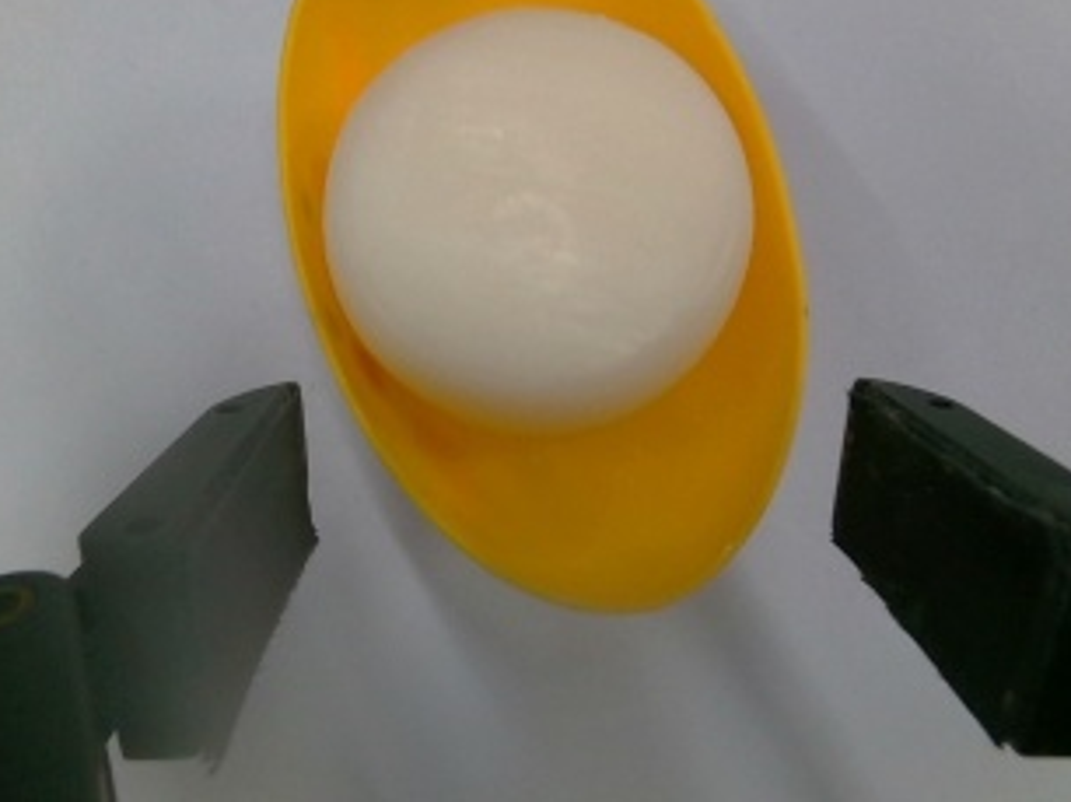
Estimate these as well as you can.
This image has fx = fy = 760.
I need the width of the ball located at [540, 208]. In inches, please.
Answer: Best guess: 2.4in.
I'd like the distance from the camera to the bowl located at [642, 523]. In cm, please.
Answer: Somewhere near 11.3cm.
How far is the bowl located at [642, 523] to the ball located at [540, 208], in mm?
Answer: About 48mm apart.
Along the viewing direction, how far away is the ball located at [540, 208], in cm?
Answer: Its depth is about 10.1cm.
